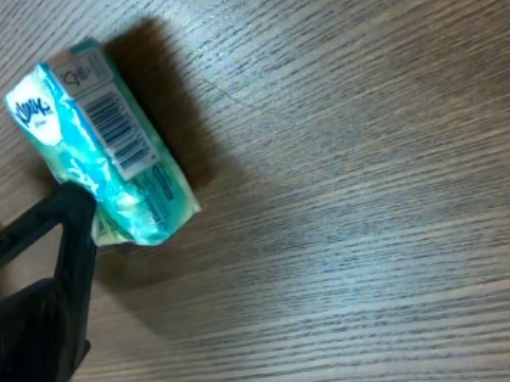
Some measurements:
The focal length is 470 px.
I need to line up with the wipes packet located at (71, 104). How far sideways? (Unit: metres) 0.071 m to the left
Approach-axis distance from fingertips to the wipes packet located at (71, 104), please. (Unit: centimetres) 6.7 cm
